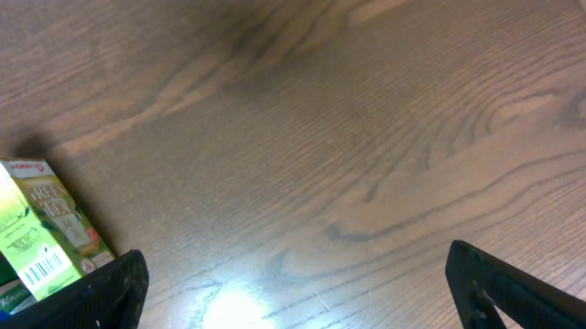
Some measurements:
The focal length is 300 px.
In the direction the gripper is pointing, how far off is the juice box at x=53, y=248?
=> 113 mm
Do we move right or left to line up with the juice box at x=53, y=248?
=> left
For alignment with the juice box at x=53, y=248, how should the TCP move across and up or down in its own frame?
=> 190 mm left; 89 mm down
